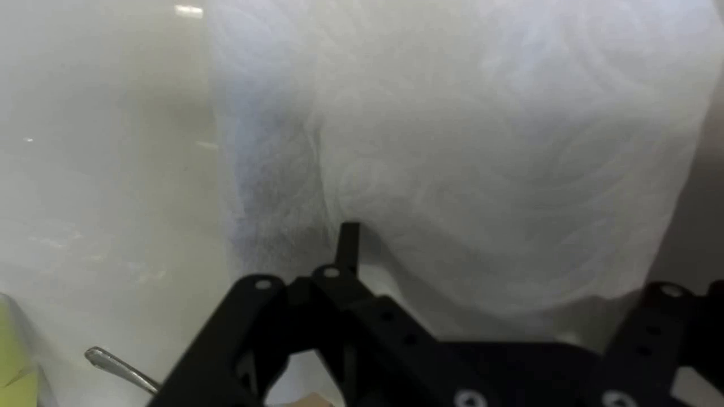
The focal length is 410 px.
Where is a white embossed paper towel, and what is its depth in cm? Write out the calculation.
Location: (480, 141)
Endpoints: (223, 174), (688, 174)
Size in the image = 688 − 223 = 465 px
Actual size ≈ 16.4 cm
Distance from the camera = focal length × actual size ÷ size in the image = 410 × 16.4 ÷ 465 = 14.5 cm
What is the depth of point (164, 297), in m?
0.228
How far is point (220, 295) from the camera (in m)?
0.215
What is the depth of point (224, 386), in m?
0.080
